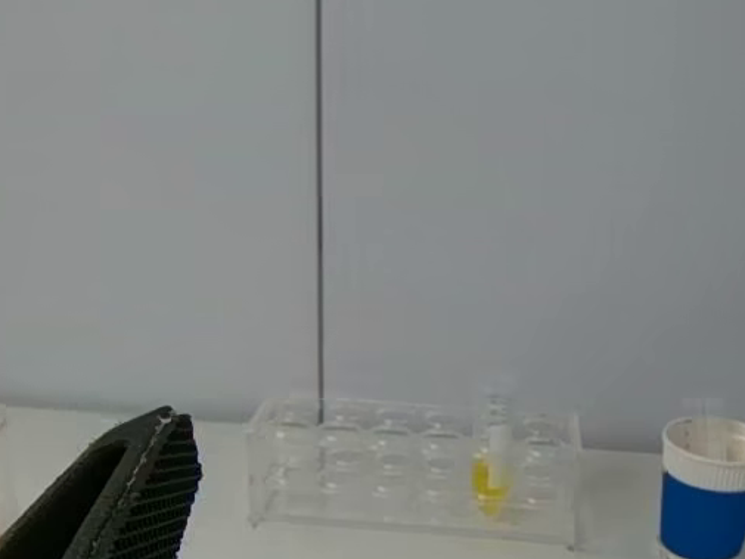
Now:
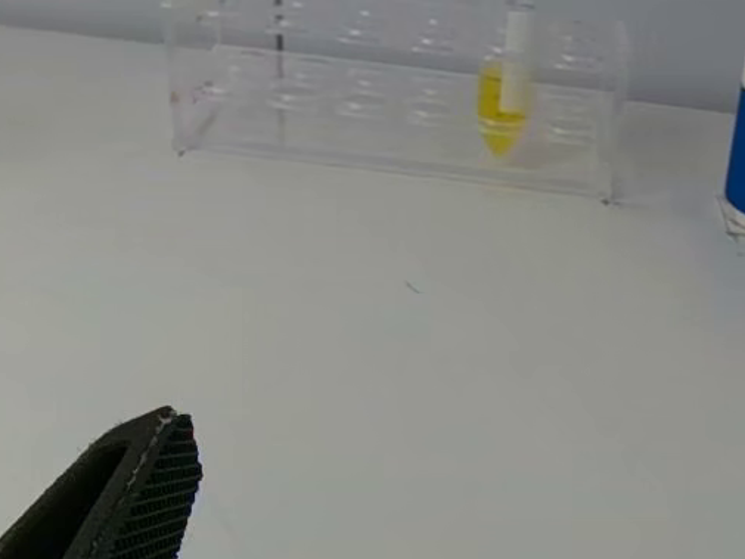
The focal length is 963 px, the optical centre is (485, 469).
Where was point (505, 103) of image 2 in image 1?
[492, 483]
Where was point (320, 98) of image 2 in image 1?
[355, 471]
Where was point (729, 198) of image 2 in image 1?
[663, 541]
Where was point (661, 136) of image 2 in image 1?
[615, 483]
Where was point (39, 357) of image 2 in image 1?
out of view
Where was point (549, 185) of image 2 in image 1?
[529, 536]
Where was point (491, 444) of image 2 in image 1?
out of view
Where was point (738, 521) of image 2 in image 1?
out of view
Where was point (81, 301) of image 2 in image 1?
out of view
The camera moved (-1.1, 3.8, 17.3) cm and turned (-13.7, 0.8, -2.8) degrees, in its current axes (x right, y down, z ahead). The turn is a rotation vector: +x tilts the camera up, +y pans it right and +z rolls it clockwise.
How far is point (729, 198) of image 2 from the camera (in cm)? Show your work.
Same point in image 1: (663, 541)
Lens distortion: small
With the camera's turn undone = (663, 541) rotated by (13.7, -0.8, 2.8) degrees = (653, 318)
Parallax in y = 318 - 198 = 120 px
Pixels from centre = 318 - 469 = -151 px
Depth = (focal length * move down - pixels from centre * move ahead) / parallax = (963 * 3.8 - (-151) * 17.3) / 120 = (3659.4 - (-2612.3)) / 120 = 6271.7 / 120 = 52.3 cm
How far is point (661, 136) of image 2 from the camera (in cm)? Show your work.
Same point in image 1: (615, 483)
Lens distortion: small
With the camera's turn undone = (615, 483) rotated by (13.7, -0.8, 2.8) degrees = (609, 256)
Parallax in y = 256 - 136 = 120 px
Pixels from centre = 256 - 469 = -213 px
Depth = (focal length * move down - pixels from centre * move ahead) / parallax = (963 * 3.8 - (-213) * 17.3) / 120 = (3659.4 - (-3684.9)) / 120 = 7344.3 / 120 = 61.2 cm
